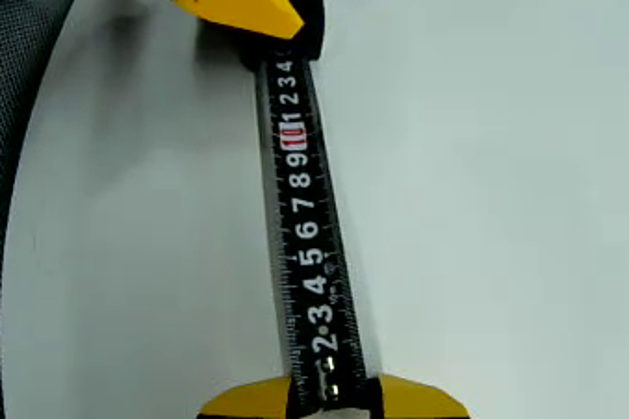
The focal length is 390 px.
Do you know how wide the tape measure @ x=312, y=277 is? 2.2 centimeters
